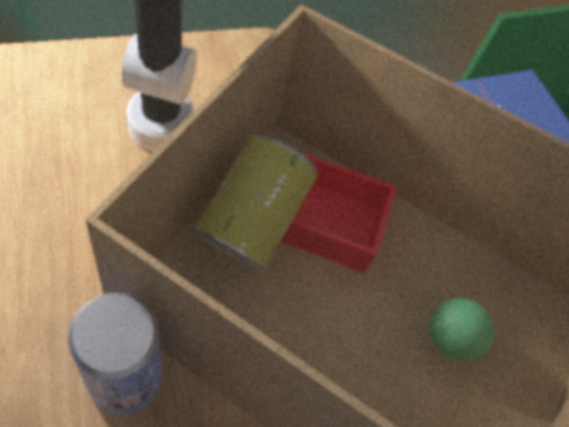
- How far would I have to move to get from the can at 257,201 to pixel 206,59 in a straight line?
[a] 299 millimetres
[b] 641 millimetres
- [a] 299 millimetres
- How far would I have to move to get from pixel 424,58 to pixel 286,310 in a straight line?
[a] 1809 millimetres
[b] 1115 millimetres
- [a] 1809 millimetres
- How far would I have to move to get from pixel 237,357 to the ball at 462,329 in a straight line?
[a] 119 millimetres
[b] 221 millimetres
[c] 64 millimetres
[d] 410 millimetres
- [b] 221 millimetres
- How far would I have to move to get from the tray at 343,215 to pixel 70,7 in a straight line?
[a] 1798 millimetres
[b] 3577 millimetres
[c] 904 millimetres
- [a] 1798 millimetres
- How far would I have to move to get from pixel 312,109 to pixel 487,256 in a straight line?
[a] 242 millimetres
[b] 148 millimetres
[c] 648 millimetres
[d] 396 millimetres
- [a] 242 millimetres
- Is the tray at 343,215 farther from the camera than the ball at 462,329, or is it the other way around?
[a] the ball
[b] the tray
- [b] the tray
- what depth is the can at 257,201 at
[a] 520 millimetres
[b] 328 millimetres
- [a] 520 millimetres
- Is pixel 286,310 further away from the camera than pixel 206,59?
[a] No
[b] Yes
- [a] No
